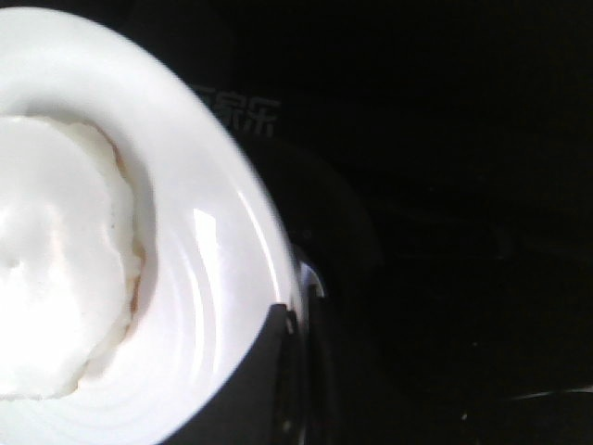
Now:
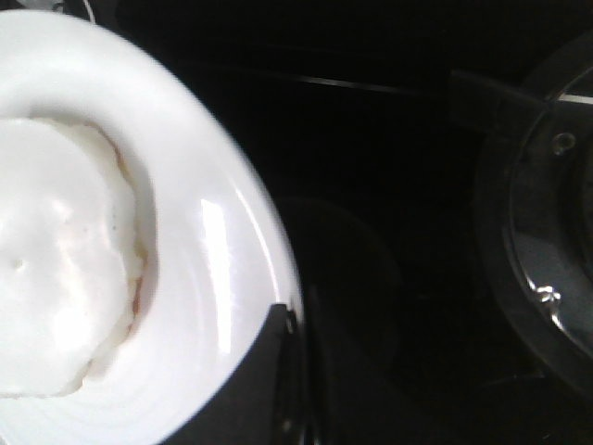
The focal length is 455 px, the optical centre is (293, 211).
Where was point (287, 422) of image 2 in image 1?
on the gripper
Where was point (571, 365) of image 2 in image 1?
out of view
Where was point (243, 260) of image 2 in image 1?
moved
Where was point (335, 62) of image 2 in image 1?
out of view
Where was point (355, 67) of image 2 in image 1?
out of view
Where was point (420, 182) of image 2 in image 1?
out of view
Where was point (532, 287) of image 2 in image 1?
out of view
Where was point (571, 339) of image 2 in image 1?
out of view
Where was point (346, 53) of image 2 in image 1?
out of view
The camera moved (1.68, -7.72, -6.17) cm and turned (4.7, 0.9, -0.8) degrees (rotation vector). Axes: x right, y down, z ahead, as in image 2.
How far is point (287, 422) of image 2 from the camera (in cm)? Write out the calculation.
In image 1: it moves with the camera, so can't triangulate
Estimated depth ≈ 7.1 cm
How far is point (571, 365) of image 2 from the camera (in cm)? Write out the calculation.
In image 1: out of view, so can't triangulate
Estimated depth ≈ 19.8 cm
